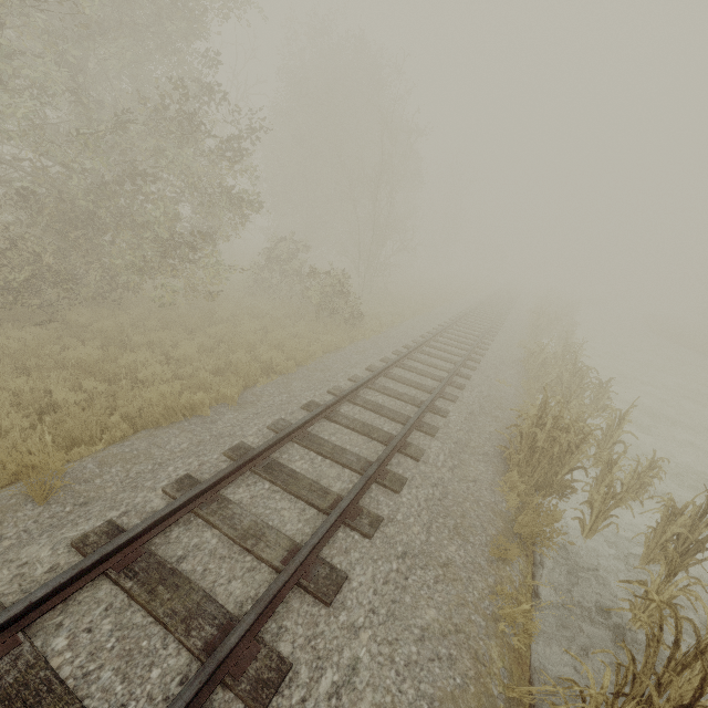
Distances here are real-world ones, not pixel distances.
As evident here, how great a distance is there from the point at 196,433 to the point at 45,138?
29.3 ft

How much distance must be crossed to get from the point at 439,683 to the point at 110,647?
285 centimetres

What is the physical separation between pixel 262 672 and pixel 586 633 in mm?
4305

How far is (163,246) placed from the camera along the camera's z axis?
11.3 meters

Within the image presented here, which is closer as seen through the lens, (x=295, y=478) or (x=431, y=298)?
(x=295, y=478)

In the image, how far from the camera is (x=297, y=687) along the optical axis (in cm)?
287

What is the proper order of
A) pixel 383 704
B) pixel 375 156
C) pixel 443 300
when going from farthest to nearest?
1. pixel 375 156
2. pixel 443 300
3. pixel 383 704

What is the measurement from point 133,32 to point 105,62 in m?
1.38

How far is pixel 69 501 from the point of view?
4.24m

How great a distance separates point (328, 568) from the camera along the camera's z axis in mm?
3840

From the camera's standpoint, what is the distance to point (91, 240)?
383 inches

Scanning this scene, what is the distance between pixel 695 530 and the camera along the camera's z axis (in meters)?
5.48

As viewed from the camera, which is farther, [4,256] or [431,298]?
[431,298]

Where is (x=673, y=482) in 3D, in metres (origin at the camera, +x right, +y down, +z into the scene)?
(8.00, 3.23, 8.88)

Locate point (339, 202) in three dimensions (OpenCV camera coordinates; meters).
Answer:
(-1.11, -11.25, 26.38)

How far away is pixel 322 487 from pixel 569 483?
4785 mm

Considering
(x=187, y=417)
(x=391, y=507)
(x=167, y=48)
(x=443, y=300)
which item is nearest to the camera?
(x=391, y=507)

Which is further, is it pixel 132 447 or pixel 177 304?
pixel 177 304

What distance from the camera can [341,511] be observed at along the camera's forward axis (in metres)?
4.39

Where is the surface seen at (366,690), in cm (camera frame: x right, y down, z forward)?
(11, 291, 306)

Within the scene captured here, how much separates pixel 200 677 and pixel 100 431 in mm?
4785

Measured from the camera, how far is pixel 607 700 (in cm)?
283

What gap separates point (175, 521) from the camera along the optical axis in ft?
13.2
